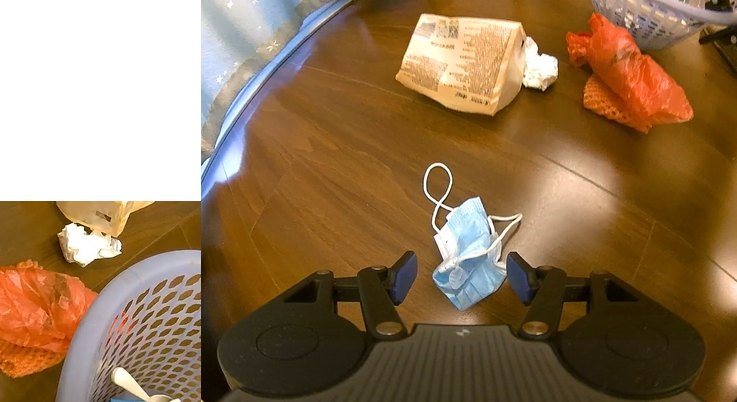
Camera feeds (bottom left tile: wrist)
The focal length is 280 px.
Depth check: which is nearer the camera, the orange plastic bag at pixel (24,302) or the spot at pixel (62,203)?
the orange plastic bag at pixel (24,302)
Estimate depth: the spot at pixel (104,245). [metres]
0.316 m
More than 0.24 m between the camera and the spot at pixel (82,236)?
yes
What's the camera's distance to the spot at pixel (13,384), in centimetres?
26.2 cm
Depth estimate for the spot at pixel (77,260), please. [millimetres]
302 mm
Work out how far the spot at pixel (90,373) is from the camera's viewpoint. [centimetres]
11.7 cm
